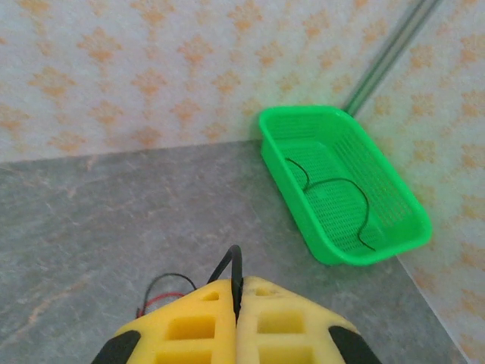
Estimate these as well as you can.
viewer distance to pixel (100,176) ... 552 mm.
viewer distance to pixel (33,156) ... 530 mm.
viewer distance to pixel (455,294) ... 592 mm.
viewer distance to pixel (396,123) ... 657 mm.
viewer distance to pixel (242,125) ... 674 mm.
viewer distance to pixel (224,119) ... 641 mm.
